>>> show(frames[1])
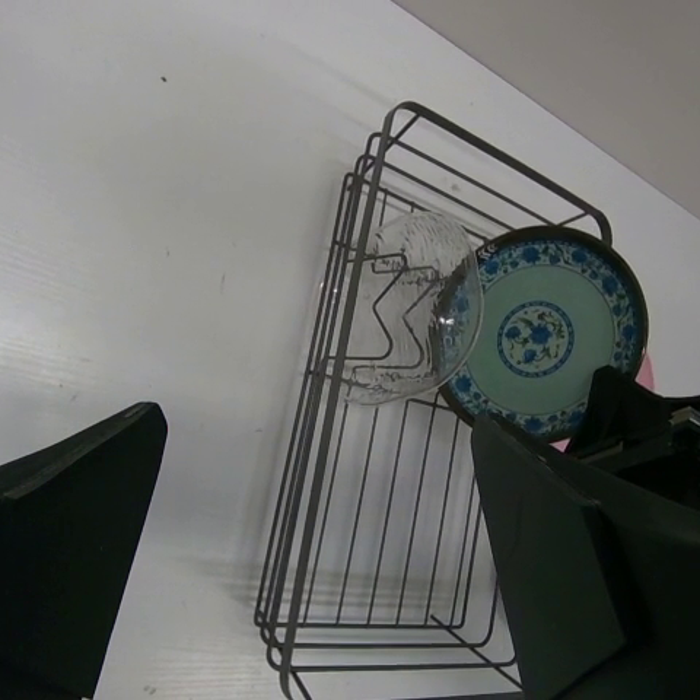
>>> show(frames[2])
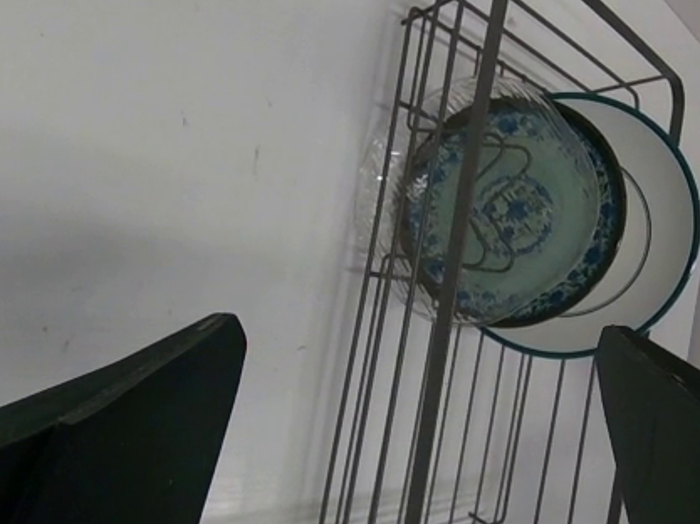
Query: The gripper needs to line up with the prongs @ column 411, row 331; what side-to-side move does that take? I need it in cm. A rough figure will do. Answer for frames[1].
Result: 6 centimeters right, approximately.
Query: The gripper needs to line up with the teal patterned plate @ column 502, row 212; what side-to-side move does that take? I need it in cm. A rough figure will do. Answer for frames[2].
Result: Around 4 centimeters right.
